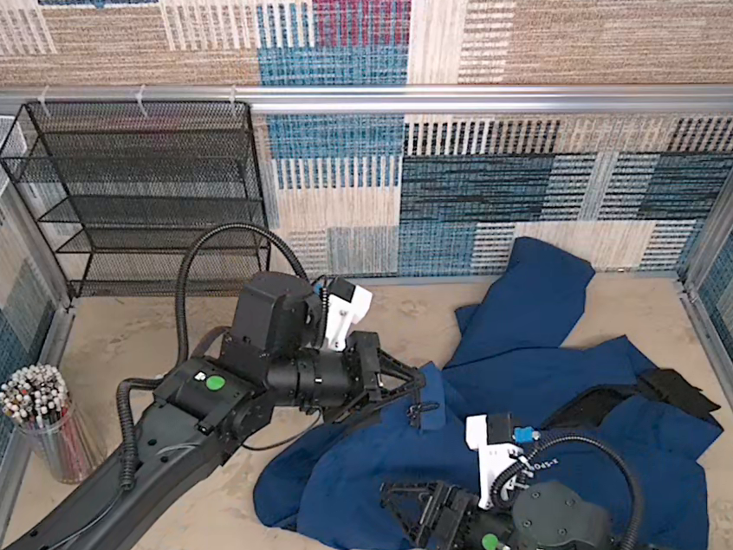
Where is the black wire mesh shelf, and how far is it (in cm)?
(130, 197), 111.9 cm
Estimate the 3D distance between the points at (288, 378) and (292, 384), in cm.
0.7
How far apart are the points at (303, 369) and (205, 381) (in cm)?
10.4
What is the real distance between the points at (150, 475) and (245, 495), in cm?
48.4
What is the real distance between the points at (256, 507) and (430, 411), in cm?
34.8
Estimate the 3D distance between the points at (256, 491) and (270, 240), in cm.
40.2
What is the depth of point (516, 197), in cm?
113.6
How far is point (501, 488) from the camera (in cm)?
60.6
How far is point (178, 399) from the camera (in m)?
0.537
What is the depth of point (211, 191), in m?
1.116
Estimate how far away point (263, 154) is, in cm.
105.6
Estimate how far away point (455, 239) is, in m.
1.199
